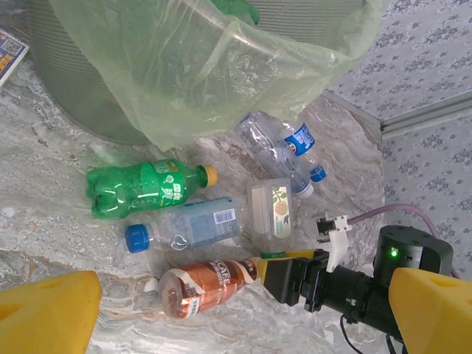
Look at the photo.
<question>With y pointing up, when moving the mouse from the blue-capped bottle at pixel (189, 226) to the blue label at pixel (300, 141), is the vertical offset positive or negative?</question>
<answer>positive</answer>
<question>Looking from the camera, should the label 'the blue label at pixel (300, 141) is on the left of the blue-capped bottle at pixel (189, 226)' be rejected?</question>
<answer>yes</answer>
<question>After the blue label at pixel (300, 141) and the blue-capped bottle at pixel (189, 226) trade places, the blue-capped bottle at pixel (189, 226) ends up on which side of where it started in the image, right or left?</question>
<answer>right</answer>
<question>Is the green bottle at pixel (120, 192) closest to the left or right edge of the photo?</question>
<answer>left</answer>
<question>If the image is read out row by row starting from the top, is the blue-capped bottle at pixel (189, 226) reached before the blue label at pixel (300, 141)?</question>
<answer>no</answer>
